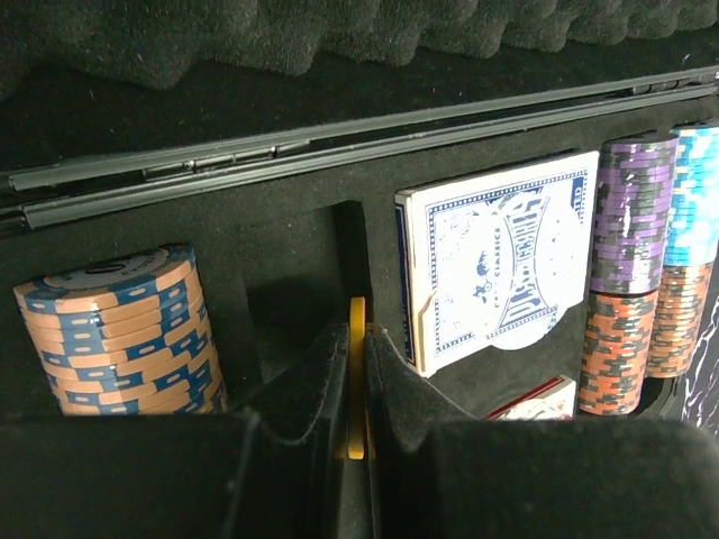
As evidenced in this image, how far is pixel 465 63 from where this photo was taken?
14.9 cm

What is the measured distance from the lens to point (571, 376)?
0.233 meters

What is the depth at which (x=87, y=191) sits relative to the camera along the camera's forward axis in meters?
0.109

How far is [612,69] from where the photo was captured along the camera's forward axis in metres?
0.177

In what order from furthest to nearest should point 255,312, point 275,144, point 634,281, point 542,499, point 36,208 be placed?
point 634,281 > point 255,312 > point 275,144 > point 36,208 > point 542,499

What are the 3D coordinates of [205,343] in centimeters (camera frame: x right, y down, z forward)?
(-3.9, 1.9, 12.3)

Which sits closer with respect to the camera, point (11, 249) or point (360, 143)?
point (11, 249)

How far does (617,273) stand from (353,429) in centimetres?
15.3

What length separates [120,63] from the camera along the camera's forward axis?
0.102 m

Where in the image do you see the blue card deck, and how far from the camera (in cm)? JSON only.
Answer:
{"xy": [497, 264], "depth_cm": 17.2}

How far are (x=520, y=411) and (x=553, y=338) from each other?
0.117 feet

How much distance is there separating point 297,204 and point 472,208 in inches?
2.35

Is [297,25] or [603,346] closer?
[297,25]

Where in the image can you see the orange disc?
(356,393)

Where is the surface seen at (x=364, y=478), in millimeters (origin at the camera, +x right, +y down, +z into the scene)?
(2, 78, 180)

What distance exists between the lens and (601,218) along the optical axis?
207 mm

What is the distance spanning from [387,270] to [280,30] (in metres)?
0.076

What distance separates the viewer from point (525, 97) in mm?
157

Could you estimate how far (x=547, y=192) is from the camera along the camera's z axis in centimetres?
17.6
